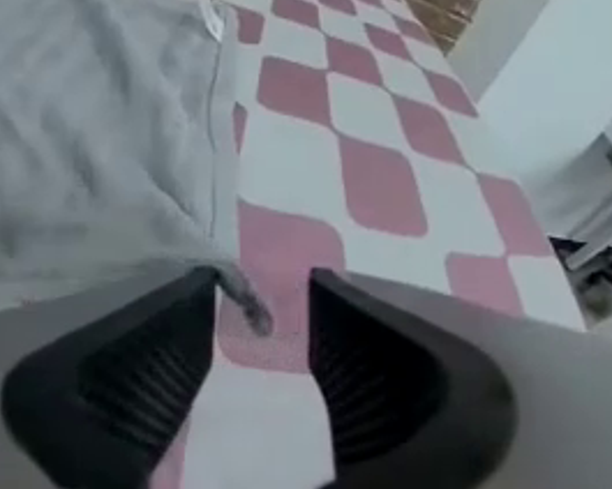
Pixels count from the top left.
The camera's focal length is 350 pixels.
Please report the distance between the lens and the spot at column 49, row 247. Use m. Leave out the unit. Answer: 0.14
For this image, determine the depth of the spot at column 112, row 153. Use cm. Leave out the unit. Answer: 16
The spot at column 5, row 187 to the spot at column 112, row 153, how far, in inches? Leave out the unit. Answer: 2
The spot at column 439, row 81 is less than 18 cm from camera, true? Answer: Nope
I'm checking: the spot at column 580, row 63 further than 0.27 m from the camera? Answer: Yep
